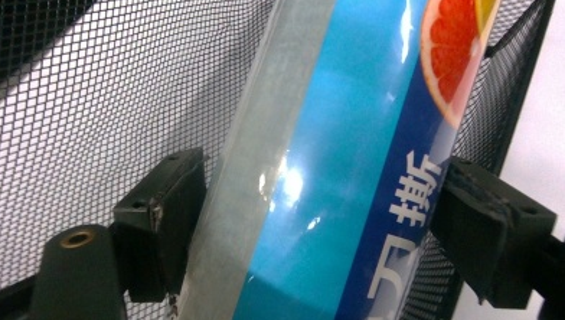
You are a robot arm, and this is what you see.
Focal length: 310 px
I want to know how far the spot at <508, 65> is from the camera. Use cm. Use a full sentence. Along the camera's viewing axis, the spot at <508, 65> is 14.6 cm out.
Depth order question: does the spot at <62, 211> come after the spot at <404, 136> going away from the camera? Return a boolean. true
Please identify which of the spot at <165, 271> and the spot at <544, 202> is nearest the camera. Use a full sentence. Looking at the spot at <165, 271> and the spot at <544, 202>, what sits nearer the lens is the spot at <165, 271>.
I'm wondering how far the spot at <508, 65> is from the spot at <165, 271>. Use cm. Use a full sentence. distance from the spot at <165, 271> to the spot at <508, 65> is roughly 16.8 cm
